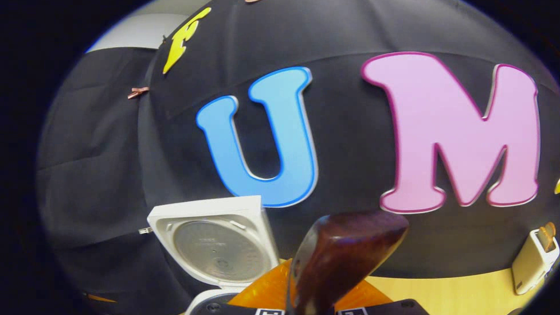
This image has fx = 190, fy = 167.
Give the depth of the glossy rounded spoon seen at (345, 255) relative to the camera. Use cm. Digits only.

4.6

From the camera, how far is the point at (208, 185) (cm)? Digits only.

46.8

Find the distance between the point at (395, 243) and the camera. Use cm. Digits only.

4.8

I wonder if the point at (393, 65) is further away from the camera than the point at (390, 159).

No.

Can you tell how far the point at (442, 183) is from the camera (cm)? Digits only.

20.1

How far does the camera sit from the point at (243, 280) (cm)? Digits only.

29.4

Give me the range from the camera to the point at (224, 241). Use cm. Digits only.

26.6

